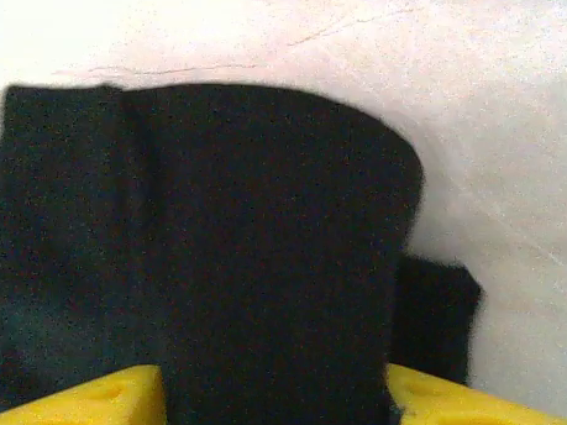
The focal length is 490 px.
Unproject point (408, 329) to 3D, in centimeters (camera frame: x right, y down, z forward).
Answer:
(2.8, 2.7, 11.2)

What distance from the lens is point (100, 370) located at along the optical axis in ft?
0.380

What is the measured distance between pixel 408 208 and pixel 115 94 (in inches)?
2.99

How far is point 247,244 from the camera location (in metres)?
0.096

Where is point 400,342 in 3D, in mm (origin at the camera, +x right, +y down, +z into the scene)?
(27, 30, 113)

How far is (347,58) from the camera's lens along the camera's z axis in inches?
4.42

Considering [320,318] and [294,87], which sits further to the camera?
[294,87]

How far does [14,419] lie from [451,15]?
0.356 feet

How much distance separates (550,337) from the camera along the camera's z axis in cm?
10.5

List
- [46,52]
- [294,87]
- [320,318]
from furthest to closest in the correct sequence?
[46,52], [294,87], [320,318]

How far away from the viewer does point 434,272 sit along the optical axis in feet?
0.358

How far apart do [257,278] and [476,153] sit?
5.4cm

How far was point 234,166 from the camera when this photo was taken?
10.1 cm

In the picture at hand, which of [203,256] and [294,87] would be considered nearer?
[203,256]

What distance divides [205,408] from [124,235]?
43 mm

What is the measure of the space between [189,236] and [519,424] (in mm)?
65

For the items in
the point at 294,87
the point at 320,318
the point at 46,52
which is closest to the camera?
the point at 320,318

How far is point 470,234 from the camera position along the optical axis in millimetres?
108

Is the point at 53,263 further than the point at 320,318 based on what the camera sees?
Yes

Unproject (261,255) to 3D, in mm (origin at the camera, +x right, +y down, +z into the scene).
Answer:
(-4, 8, 95)

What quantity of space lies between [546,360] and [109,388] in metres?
0.089

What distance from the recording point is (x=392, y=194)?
0.340ft

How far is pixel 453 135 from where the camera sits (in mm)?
106
